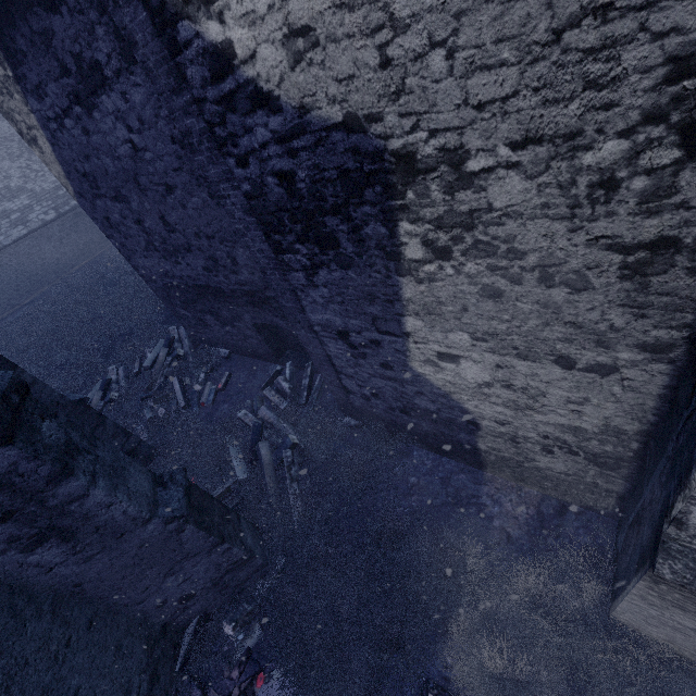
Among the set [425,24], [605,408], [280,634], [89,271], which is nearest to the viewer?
[425,24]

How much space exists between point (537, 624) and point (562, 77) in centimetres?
466

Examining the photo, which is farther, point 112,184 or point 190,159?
point 112,184

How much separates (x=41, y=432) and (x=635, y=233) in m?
4.45

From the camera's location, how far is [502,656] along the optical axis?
3434 millimetres

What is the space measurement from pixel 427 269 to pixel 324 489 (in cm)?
419

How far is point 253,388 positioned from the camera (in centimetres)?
813

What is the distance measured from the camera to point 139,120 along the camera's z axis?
4.55 meters

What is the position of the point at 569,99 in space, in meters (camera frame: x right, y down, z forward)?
(1.10, -1.23, 1.73)

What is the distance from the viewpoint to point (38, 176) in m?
22.4

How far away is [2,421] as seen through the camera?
2.49 metres

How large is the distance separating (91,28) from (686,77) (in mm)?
5478

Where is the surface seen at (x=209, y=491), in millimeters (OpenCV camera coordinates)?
(-2448, 2525, 6145)

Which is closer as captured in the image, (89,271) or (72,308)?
(72,308)

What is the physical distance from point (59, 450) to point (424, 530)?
4024mm

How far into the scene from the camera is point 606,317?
243 centimetres

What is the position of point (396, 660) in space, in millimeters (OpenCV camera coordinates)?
(529, 3418, 3805)

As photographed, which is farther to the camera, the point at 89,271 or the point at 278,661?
the point at 89,271

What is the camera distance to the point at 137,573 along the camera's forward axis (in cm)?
368

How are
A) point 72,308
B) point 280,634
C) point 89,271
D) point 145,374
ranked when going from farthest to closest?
point 89,271
point 72,308
point 145,374
point 280,634

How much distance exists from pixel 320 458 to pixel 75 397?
4294 mm

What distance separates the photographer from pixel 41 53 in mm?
4637

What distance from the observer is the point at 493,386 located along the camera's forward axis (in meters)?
3.61
